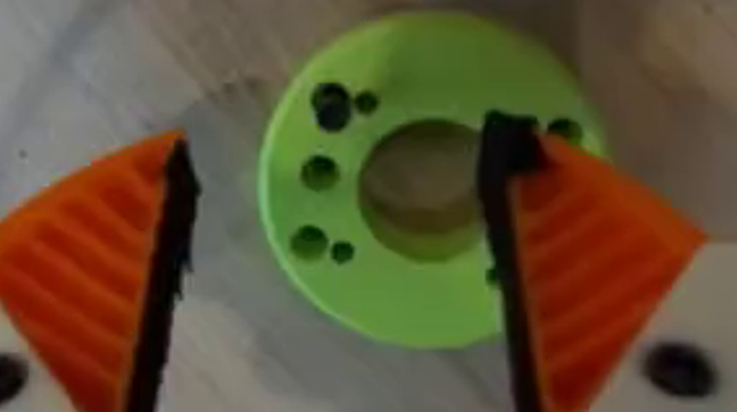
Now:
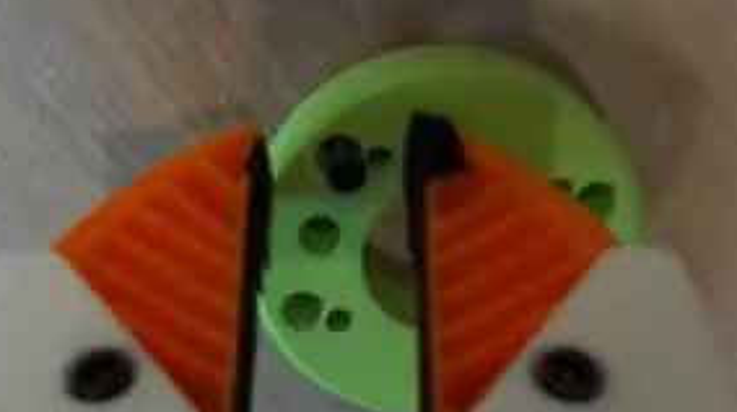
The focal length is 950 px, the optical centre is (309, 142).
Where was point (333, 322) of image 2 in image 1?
[338, 254]
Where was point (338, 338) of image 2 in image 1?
[344, 269]
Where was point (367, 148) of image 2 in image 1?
[353, 96]
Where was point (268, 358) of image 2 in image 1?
[287, 308]
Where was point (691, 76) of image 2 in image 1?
[646, 31]
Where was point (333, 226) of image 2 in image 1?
[330, 164]
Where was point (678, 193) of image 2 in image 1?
[648, 140]
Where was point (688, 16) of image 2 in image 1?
out of view
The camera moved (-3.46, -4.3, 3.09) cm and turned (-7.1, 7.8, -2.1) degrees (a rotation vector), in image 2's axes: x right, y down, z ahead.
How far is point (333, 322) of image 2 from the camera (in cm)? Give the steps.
In image 1: (338, 254)
Lens distortion: small
Corrected for the turn = (338, 254) rotated by (7.1, -7.8, 2.1) degrees = (206, 134)
Parallax in y = 134 − 322 = -188 px
Pixels from centre = 134 − 142 = -8 px
Depth = (focal length × move down − pixels from centre × move ahead) / parallax = (950 × (-4.3) − (-8) × 3.09) / (-188) = (-4085 − (-24.72)) / (-188) = -4060.28 / (-188) = 21.6 cm
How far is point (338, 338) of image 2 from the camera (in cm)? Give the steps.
In image 1: (344, 269)
Lens distortion: small
Corrected for the turn = (344, 269) rotated by (7.1, -7.8, 2.1) degrees = (212, 149)
Parallax in y = 149 − 338 = -189 px
Pixels from centre = 149 − 142 = 7 px
Depth = (focal length × move down − pixels from centre × move ahead) / parallax = (950 × (-4.3) − 7 × 3.09) / (-189) = (-4085 − 21.63) / (-189) = -4106.63 / (-189) = 21.7 cm
